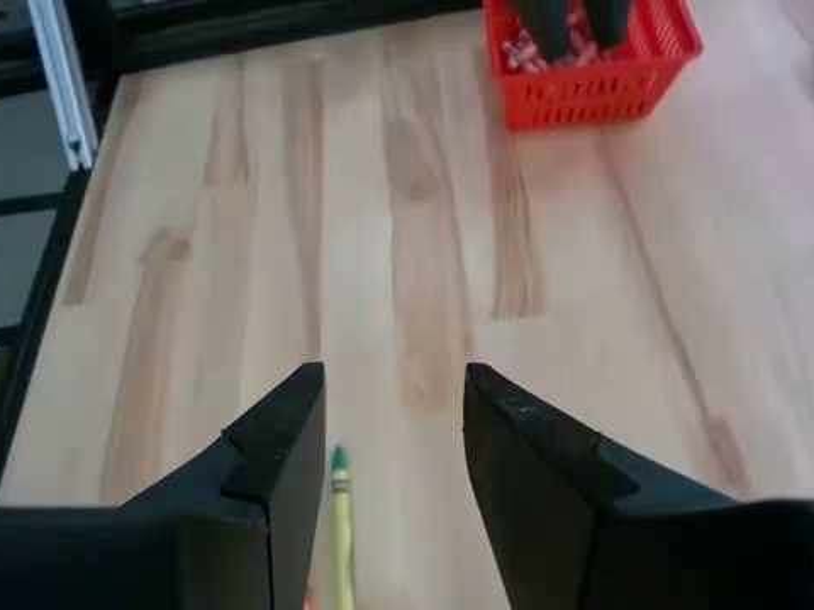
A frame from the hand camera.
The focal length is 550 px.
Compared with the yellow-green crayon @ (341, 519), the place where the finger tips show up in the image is higher.
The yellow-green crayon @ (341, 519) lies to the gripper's left.
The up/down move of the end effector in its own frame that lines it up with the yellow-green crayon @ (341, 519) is 135 millimetres down.
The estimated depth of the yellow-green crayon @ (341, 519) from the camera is 265 millimetres.
